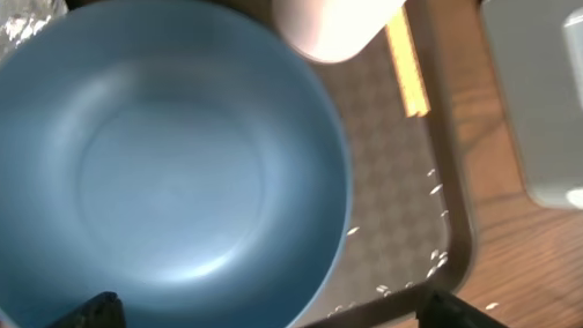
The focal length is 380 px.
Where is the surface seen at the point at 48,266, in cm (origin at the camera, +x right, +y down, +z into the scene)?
(-13.8, 5.8, 20.1)

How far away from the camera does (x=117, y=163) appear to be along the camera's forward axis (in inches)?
8.92

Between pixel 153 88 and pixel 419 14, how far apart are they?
191 mm

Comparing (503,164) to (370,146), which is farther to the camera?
(503,164)

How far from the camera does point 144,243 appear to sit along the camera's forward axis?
23.1 cm

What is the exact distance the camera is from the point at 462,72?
0.954 ft

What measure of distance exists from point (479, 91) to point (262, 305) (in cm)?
22.5

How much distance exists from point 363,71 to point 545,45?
11.8cm

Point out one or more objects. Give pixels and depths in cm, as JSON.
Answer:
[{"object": "serving tray", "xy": [395, 224], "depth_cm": 27.5}]

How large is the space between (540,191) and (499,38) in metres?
0.120

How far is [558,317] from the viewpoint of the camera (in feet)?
1.023

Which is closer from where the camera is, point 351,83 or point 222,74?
point 222,74

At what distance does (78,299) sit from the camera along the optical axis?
8.10 inches

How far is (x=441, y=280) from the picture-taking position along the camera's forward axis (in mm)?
277

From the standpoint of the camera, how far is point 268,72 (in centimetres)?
22.2

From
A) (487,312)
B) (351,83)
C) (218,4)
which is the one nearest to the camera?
(218,4)

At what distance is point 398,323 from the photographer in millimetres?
265

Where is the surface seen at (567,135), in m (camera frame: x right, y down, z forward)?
(0.186, -0.019, 0.264)
